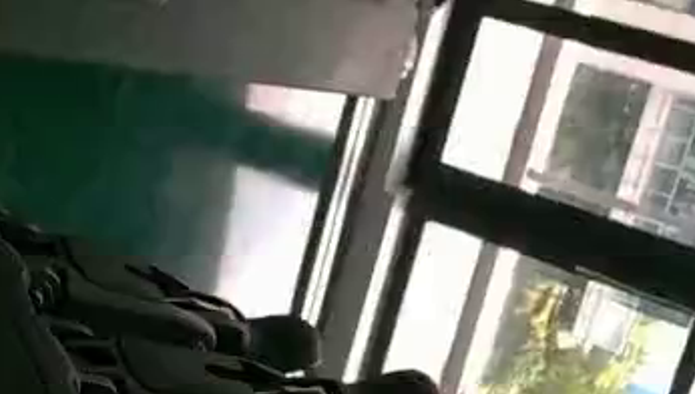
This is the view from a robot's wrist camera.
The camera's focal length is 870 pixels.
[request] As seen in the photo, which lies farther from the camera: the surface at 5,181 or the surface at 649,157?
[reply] surface at 649,157
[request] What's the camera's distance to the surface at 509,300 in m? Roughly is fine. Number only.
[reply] 2.7
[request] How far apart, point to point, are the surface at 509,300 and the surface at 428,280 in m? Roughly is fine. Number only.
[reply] 0.3
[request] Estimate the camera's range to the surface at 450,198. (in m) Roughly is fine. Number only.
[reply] 2.7
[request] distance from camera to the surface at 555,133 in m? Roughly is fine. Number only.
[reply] 2.6
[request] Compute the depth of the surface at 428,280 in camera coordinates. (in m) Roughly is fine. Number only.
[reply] 2.8
